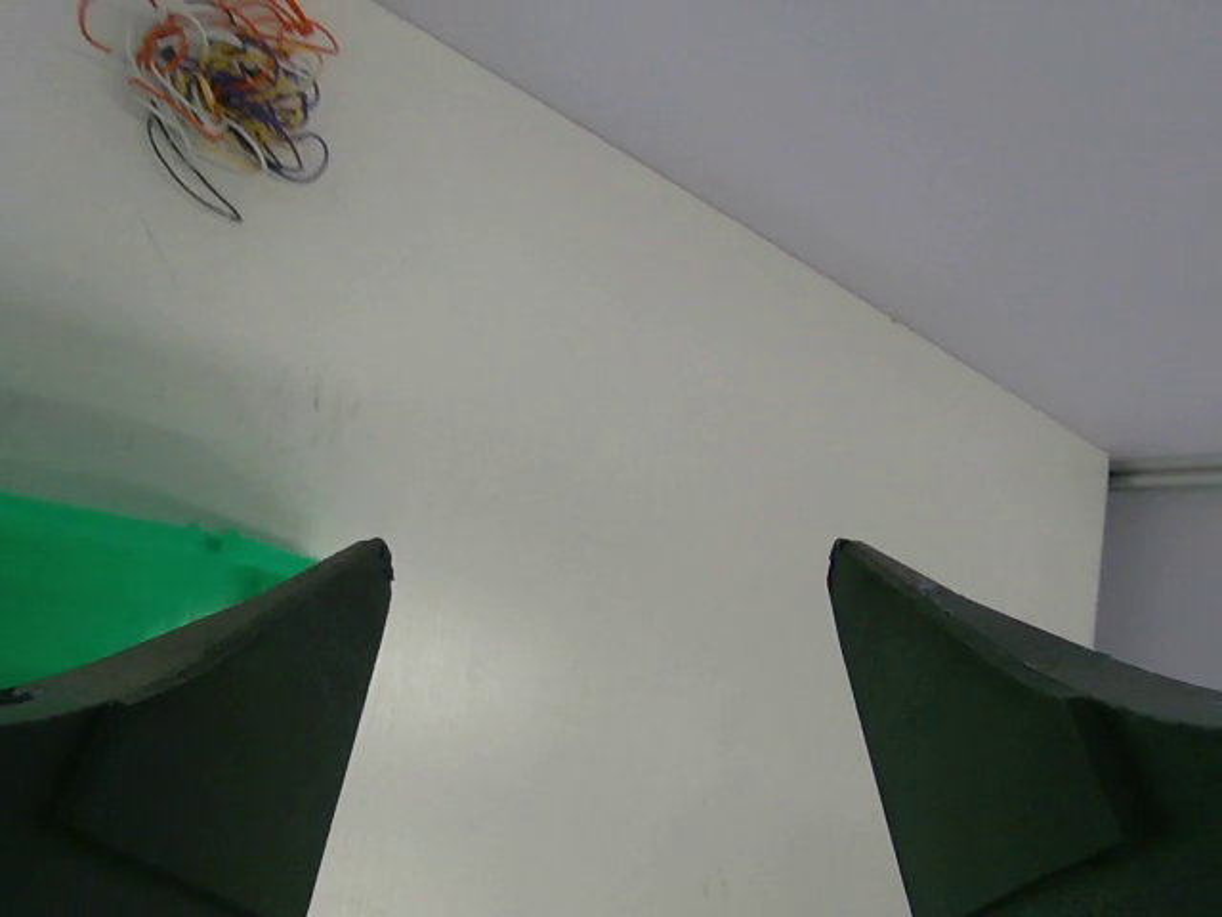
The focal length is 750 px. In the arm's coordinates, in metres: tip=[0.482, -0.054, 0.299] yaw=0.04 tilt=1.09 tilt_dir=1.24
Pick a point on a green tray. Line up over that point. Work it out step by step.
Green tray: at (96, 583)
Spot straight below the gripper: (301, 544)
Offset right in the picture ≈ -0.088 m
Offset up in the picture ≈ -0.017 m
Picture right, in the arm's axes = (cos(yaw), sin(yaw)) = (cos(0.04), sin(0.04)) = (0.999, 0.040)
Picture up, in the arm's axes = (-sin(yaw), cos(yaw)) = (-0.040, 0.999)
Move = offset right · picture right + offset up · picture up = -0.088 · (0.999, 0.040) + (-0.017) · (-0.040, 0.999) = (-0.087, -0.021) m
New position = tip + move = (0.482, -0.054) + (-0.087, -0.021) = (0.395, -0.075) m
Length of the move = √((-0.087)² + (-0.021)²) = 0.089 m
Already lined up (within 0.02 m)? 0.089 ≥ 0.02, so no
